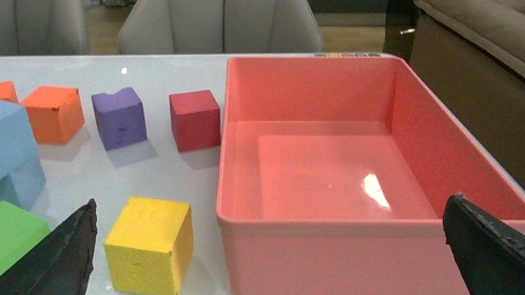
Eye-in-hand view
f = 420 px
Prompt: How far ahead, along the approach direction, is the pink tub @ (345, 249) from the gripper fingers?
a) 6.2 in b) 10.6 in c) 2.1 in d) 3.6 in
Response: a

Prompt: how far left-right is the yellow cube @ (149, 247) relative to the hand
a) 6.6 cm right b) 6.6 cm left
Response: b

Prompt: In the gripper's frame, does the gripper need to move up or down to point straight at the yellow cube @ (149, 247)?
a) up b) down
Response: b

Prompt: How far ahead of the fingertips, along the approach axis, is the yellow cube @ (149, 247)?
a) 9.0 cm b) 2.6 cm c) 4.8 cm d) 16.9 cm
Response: d

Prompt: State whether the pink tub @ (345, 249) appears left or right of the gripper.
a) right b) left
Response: a

